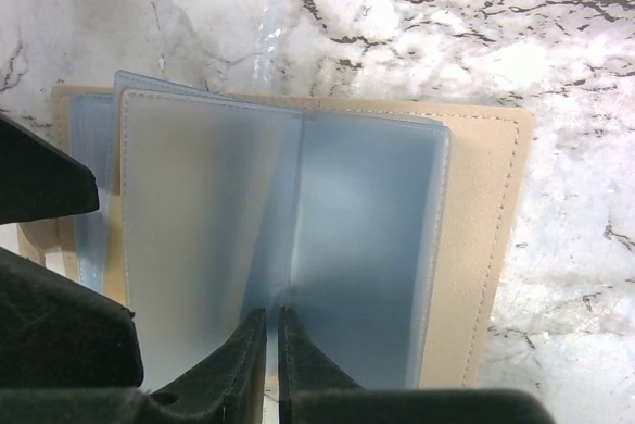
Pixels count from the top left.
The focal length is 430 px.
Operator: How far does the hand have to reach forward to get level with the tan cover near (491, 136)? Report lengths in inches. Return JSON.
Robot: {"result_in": 0.9}
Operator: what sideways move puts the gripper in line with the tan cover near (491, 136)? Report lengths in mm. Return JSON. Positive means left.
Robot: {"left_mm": -63}
